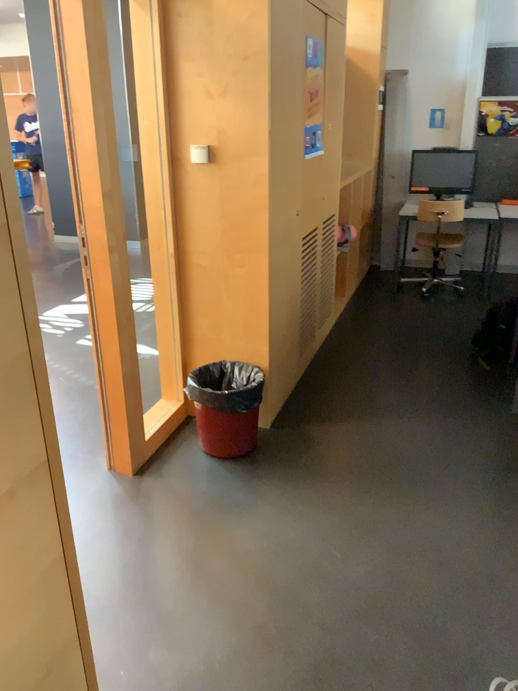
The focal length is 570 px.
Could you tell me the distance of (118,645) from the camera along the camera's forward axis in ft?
5.82

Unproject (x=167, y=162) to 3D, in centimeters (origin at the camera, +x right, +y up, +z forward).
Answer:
(-42, 82, 268)

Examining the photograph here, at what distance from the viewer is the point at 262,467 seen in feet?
8.84

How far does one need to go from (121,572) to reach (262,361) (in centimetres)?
122

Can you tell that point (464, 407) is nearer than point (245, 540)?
No

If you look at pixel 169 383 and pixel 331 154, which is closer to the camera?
pixel 169 383

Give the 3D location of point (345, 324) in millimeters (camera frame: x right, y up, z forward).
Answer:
(685, 110, 4504)

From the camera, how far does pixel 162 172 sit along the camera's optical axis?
268cm

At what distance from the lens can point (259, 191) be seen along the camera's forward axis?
2.62 meters

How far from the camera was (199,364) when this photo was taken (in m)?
3.02

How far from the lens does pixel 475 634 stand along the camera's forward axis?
1.81 metres

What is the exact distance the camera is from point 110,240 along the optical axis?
2293 millimetres

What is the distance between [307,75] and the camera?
10.2 feet

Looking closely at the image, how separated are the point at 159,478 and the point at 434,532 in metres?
1.20

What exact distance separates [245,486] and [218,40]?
6.29 ft

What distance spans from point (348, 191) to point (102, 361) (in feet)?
10.1

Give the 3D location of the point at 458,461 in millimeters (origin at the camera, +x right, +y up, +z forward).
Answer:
(950, -585, 2721)

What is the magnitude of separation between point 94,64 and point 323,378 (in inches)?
87.2

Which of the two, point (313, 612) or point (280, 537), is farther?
point (280, 537)

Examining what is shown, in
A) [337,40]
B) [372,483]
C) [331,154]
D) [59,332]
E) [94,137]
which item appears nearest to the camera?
[94,137]

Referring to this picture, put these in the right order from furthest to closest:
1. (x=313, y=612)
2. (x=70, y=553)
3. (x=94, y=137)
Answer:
(x=94, y=137), (x=313, y=612), (x=70, y=553)

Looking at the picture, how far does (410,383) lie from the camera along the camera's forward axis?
3.52 meters

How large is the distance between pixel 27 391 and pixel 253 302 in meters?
1.73
